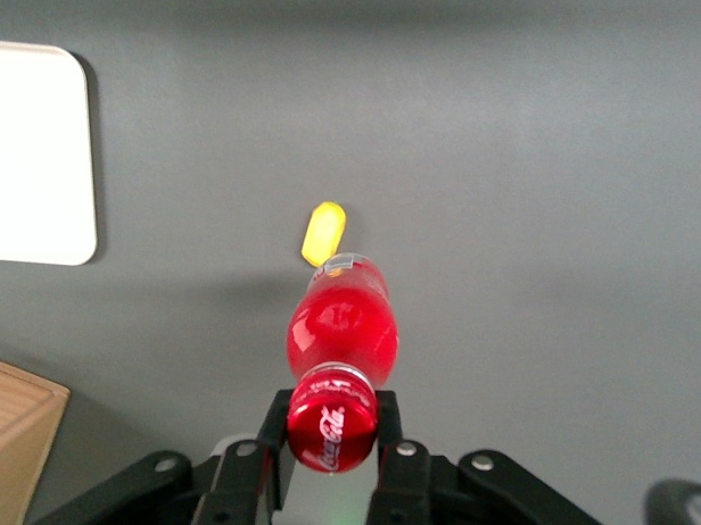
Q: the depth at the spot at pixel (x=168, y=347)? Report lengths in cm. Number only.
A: 61.8
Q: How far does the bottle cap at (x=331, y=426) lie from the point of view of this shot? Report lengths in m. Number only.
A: 0.122
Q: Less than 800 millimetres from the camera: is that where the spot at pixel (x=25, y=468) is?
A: Yes.
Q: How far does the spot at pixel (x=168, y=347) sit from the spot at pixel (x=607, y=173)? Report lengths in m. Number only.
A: 0.636
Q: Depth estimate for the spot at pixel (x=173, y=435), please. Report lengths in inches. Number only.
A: 25.6
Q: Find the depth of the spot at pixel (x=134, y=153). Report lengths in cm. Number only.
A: 55.7
